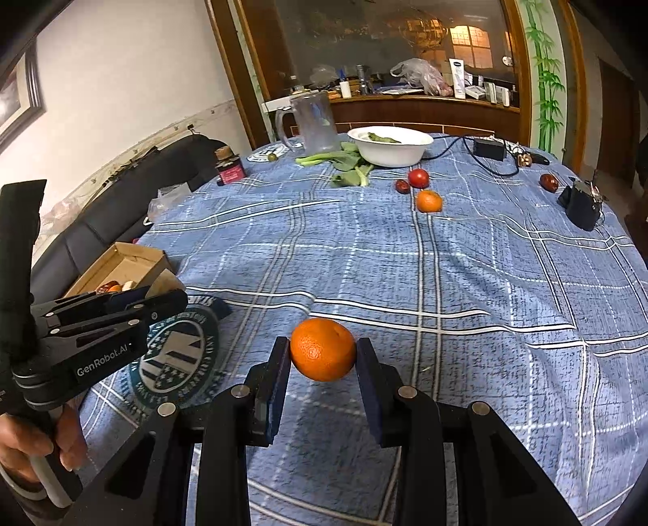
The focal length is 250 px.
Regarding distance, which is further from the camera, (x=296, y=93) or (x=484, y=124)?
(x=296, y=93)

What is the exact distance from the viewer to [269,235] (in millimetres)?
313

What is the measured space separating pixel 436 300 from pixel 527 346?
8.8 cm

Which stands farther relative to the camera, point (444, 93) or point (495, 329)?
point (444, 93)

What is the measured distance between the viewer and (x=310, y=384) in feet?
0.540

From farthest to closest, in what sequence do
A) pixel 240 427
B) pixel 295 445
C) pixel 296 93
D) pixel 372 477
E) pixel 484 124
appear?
pixel 296 93
pixel 484 124
pixel 295 445
pixel 372 477
pixel 240 427

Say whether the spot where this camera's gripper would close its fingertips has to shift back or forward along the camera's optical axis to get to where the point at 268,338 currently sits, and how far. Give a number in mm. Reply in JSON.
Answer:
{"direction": "forward", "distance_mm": 70}

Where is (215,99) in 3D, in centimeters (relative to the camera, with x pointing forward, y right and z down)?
(124.4, -70.6, -121.2)

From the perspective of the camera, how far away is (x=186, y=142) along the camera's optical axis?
1078mm

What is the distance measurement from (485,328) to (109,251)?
557 millimetres

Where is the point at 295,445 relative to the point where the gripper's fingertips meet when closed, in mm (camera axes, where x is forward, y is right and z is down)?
(4, -17, 70)

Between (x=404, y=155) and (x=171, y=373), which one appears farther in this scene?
(x=404, y=155)

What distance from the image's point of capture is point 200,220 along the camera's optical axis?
39.0 centimetres

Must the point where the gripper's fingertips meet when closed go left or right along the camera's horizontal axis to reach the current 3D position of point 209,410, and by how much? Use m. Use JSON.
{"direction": "left", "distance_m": 0.035}

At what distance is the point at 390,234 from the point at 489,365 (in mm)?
163

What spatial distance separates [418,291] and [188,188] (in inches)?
38.17

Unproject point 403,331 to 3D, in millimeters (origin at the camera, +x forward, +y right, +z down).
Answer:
(179, 63, 39)

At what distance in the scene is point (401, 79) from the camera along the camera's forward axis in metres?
0.777

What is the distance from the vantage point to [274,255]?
10.99 inches

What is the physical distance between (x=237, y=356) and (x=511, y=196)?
0.406 metres

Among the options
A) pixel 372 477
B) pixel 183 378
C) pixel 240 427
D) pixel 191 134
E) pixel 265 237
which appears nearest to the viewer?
pixel 240 427

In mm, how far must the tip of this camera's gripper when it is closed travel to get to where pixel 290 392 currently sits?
59

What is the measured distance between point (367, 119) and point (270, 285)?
93.4 centimetres

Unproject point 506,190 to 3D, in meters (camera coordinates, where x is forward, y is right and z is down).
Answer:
(0.286, 0.288, -0.137)

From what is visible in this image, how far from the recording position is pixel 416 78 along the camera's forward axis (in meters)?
0.684

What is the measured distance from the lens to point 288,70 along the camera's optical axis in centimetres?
104.5

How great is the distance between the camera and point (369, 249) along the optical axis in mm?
250
